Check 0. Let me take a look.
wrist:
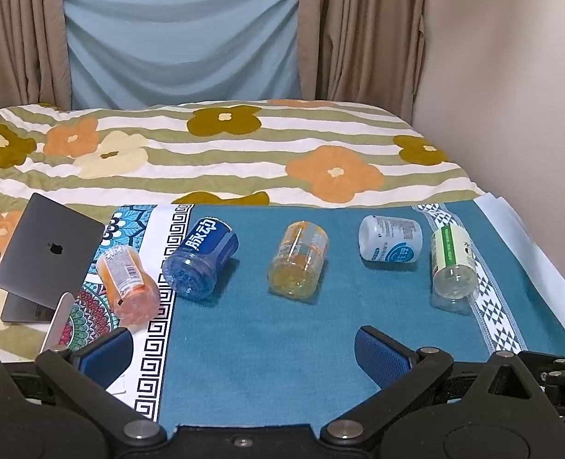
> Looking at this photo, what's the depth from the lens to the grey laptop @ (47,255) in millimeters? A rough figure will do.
590
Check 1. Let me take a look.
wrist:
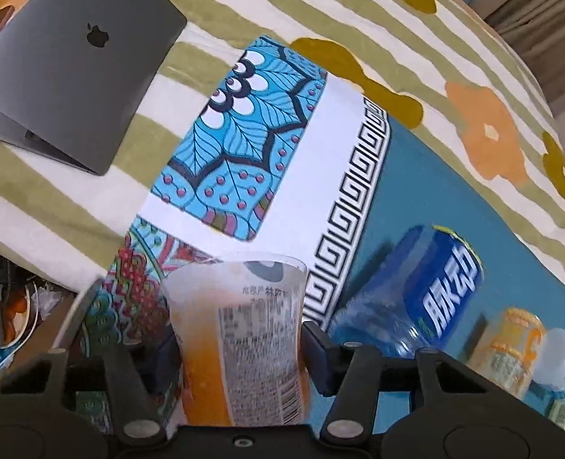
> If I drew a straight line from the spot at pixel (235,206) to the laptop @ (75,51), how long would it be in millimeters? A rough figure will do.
306
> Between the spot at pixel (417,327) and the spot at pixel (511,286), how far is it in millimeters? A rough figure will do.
208
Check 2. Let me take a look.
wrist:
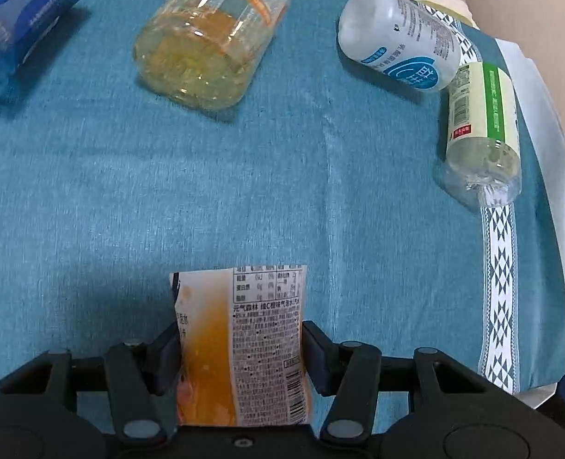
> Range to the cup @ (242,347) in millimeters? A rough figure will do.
112
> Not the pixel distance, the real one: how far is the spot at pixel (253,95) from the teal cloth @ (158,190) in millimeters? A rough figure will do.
79
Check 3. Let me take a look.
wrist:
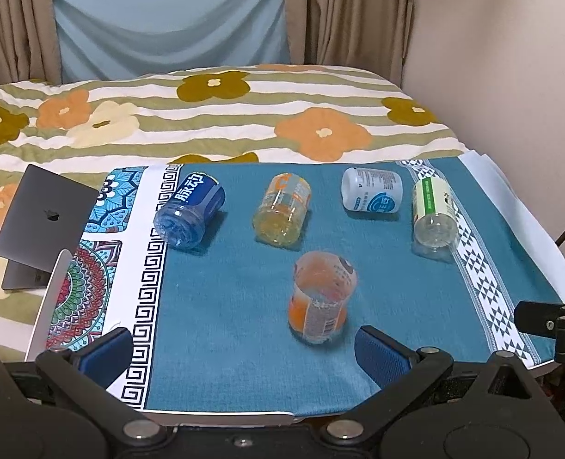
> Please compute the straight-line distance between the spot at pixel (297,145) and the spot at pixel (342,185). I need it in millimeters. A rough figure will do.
488
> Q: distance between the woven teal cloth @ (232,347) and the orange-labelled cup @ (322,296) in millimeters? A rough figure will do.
116
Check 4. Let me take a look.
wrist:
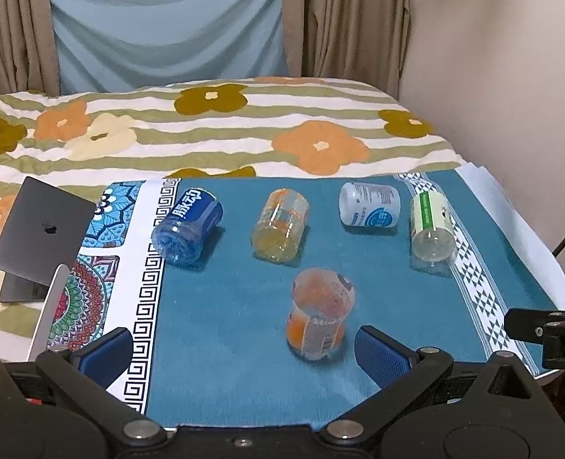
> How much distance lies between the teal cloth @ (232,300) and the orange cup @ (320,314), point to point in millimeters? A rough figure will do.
137
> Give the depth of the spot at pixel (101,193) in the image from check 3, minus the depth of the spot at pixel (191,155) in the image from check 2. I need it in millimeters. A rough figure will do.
318
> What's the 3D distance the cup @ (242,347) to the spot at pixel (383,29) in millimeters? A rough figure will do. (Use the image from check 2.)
193
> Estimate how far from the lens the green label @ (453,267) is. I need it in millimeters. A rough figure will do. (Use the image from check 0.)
389
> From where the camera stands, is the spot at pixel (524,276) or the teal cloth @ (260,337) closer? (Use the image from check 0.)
teal cloth @ (260,337)
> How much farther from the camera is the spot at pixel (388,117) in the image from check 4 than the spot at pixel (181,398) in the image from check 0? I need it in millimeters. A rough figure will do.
879
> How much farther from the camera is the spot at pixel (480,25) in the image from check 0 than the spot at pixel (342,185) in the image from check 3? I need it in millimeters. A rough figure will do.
452
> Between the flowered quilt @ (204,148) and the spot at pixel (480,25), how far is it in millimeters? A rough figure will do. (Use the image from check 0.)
1104
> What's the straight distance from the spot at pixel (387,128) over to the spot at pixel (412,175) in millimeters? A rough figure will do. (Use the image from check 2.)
38
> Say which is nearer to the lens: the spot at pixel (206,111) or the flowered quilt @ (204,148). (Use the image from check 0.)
flowered quilt @ (204,148)
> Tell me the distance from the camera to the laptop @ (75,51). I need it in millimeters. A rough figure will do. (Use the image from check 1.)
307
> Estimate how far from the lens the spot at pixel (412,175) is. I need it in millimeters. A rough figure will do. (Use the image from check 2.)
233
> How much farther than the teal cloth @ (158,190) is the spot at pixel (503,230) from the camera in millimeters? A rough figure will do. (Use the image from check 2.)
120
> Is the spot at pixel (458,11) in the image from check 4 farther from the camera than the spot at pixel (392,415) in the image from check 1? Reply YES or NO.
YES
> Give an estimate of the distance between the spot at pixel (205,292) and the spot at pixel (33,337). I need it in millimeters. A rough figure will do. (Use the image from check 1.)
646
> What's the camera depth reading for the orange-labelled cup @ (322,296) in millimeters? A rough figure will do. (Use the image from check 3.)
290
